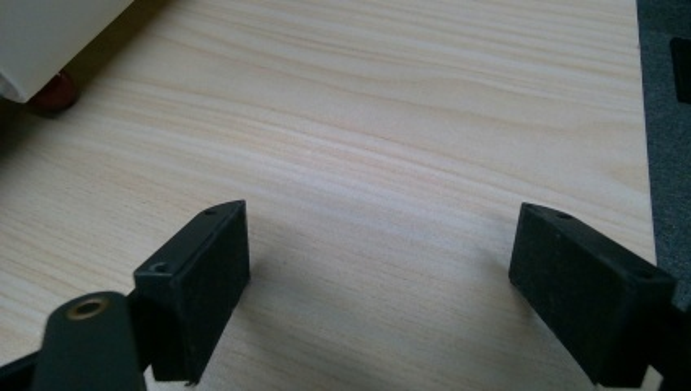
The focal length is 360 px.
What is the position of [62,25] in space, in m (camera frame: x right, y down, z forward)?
(-0.090, -0.054, 0.112)

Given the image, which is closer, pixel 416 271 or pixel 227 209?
pixel 227 209

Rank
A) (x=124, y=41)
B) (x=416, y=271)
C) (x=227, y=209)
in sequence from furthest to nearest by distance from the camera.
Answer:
1. (x=124, y=41)
2. (x=416, y=271)
3. (x=227, y=209)

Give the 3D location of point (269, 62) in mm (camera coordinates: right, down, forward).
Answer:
(-31, -55, 146)

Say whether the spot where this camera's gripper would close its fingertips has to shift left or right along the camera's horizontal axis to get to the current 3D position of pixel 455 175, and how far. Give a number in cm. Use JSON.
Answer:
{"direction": "right", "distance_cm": 2.8}

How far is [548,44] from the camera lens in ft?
0.498

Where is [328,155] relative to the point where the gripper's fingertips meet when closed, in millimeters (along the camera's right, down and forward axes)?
(-15, -20, 10)

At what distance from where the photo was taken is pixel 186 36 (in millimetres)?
154

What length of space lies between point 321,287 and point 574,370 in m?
0.068

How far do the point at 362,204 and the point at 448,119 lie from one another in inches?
1.90

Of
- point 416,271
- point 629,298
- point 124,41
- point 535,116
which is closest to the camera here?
point 629,298

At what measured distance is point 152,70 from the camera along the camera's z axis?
0.472ft

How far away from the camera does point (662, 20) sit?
1.166m

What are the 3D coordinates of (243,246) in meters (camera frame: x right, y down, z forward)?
(-0.024, 0.012, 0.084)

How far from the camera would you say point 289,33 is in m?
0.156

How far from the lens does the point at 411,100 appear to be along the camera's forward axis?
0.445ft

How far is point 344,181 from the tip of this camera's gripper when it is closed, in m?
0.015

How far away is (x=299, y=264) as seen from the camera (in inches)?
4.07

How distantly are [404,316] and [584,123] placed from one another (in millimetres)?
100

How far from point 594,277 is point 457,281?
4.0 cm

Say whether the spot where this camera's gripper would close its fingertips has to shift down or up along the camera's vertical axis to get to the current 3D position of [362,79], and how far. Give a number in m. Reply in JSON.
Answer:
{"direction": "up", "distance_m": 0.053}

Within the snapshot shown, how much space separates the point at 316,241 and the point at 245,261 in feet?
0.081

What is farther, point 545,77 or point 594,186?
point 545,77

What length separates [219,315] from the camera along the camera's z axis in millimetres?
72

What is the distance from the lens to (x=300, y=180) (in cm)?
11.8

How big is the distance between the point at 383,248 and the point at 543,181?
0.060 metres
